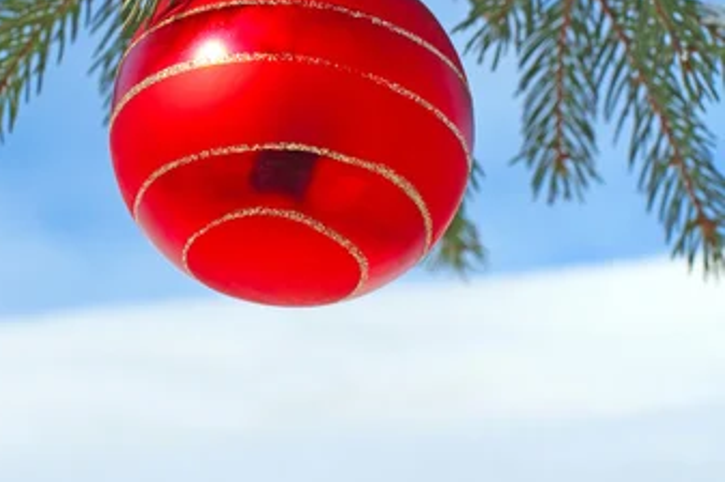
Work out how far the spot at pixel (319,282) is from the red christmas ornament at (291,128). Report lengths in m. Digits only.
0.035
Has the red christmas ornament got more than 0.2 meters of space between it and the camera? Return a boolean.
True
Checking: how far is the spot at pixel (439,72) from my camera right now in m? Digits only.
0.469
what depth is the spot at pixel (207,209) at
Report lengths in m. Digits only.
0.459
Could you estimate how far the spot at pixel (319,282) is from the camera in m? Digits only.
0.469
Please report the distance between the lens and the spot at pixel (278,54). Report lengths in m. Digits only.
0.453
